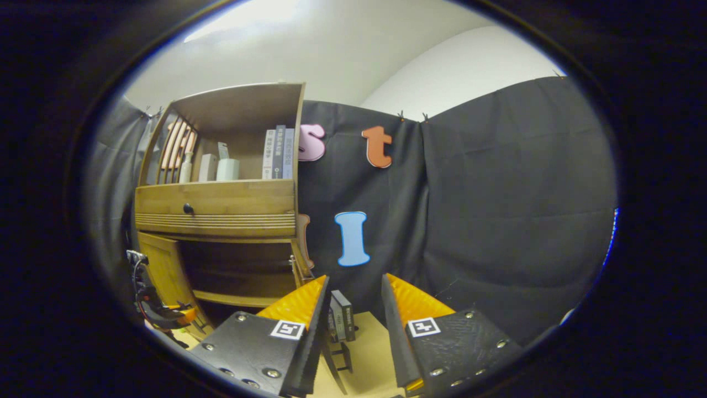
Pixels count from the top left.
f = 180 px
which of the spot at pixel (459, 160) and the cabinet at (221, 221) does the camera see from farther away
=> Looks like the spot at pixel (459, 160).
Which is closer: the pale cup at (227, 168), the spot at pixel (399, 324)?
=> The spot at pixel (399, 324), I think.
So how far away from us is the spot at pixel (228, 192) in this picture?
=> That's 33.9 cm.
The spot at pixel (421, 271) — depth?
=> It's about 85.5 cm away.
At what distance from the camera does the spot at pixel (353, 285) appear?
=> Estimated at 77.3 cm.
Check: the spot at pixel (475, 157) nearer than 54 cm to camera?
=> Nope
